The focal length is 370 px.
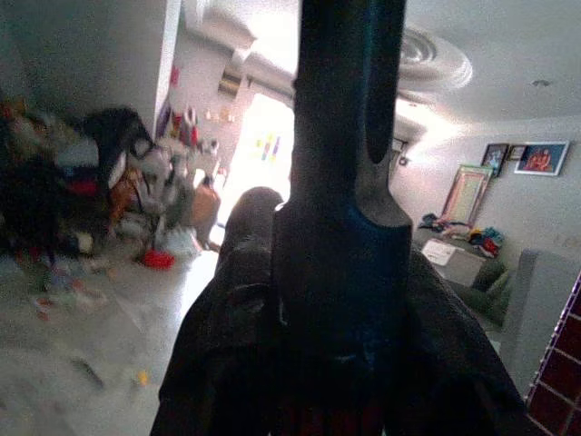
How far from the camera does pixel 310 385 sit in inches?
2.37

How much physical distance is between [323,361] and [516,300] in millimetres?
855

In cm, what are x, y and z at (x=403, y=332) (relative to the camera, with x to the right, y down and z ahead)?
(1.8, 1.9, 6.0)

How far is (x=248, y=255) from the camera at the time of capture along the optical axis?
0.233 ft

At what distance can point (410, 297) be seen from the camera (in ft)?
0.209

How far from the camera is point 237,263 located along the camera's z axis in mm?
70

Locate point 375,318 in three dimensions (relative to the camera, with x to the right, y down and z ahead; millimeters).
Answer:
(13, 16, 59)

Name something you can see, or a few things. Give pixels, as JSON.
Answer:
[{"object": "dark broom shaft", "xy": [339, 181]}]

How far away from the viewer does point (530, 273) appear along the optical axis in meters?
0.741

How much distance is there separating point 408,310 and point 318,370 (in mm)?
18

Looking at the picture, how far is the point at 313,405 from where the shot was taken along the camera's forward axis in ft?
0.200

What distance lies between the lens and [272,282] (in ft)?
0.210

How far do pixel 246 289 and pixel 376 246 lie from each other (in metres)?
0.024

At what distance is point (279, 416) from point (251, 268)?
0.083ft

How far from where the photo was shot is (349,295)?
0.192ft
